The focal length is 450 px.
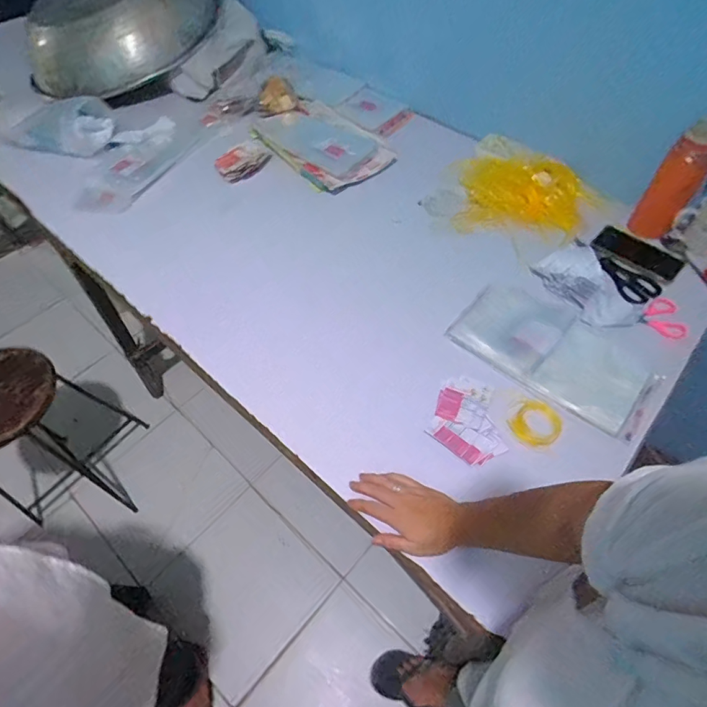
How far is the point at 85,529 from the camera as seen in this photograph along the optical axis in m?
1.427

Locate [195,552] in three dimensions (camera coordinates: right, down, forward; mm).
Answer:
(-458, 579, 1302)

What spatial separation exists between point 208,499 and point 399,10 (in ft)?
4.945

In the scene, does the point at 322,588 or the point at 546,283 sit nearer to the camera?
the point at 546,283

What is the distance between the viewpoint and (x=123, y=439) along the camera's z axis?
154.3 cm

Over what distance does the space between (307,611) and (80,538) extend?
0.754 m

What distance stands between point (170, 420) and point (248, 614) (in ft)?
2.233

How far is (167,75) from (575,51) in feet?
3.513

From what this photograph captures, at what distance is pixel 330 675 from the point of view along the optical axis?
119.6 cm

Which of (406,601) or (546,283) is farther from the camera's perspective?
(406,601)

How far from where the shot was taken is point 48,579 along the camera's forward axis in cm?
59.5

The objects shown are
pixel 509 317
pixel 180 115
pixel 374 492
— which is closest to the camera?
pixel 374 492

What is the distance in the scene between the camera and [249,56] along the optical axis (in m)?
1.282

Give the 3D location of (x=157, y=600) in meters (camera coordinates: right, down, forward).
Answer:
(-0.532, 0.670, 1.220)

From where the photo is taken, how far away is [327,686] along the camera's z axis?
118.7 cm

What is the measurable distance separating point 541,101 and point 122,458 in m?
1.628

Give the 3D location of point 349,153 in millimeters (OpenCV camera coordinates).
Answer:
(-10, -494, 1108)

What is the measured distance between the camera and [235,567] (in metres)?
1.307

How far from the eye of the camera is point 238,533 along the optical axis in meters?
1.345

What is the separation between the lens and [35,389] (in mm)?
1054

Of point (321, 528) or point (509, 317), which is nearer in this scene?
point (509, 317)

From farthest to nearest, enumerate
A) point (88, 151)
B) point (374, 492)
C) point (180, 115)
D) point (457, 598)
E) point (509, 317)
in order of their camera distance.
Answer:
point (180, 115) → point (88, 151) → point (509, 317) → point (374, 492) → point (457, 598)

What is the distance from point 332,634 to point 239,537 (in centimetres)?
37.6
